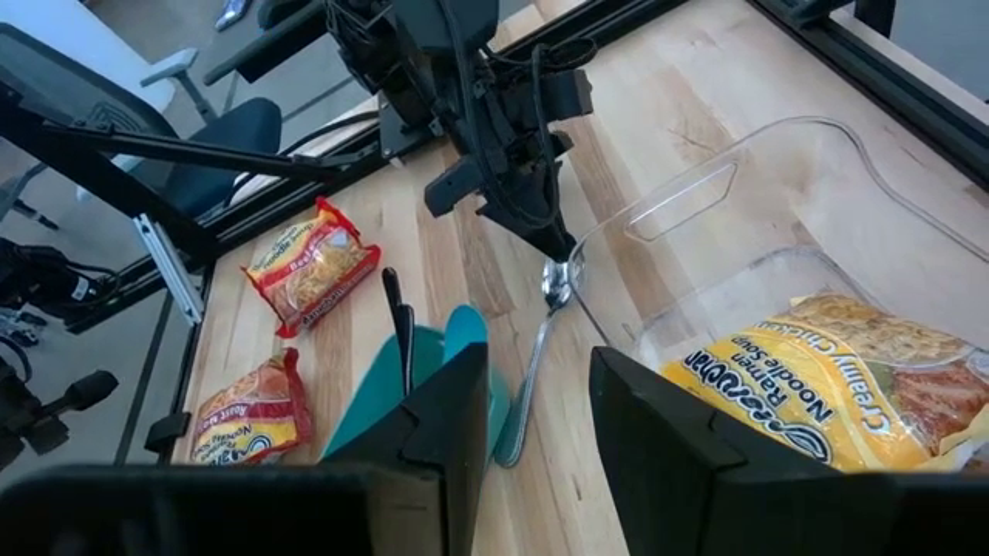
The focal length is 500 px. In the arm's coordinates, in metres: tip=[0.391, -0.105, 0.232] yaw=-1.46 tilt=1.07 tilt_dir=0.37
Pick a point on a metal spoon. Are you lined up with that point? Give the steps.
Metal spoon: pixel (558, 271)
Where the gripper would land, going straight down: (691, 548)
Offset right in the picture ≈ -0.058 m
Offset up in the picture ≈ 0.207 m
Picture right, in the arm's axes = (cos(yaw), sin(yaw)) = (cos(-1.46), sin(-1.46)) = (0.111, -0.994)
Picture up, in the arm's axes = (-sin(yaw), cos(yaw)) = (0.994, 0.111)
Move = offset right × picture right + offset up × picture up = -0.058 × (0.111, -0.994) + 0.207 × (0.994, 0.111) = (0.199, 0.081) m
Target = tip + move = (0.391, -0.105) + (0.199, 0.081) = (0.590, -0.024) m
Length of the move = √(0.199² + 0.081²) = 0.215 m
Lined up (within 0.02 m)? 0.215 ≥ 0.02, so no
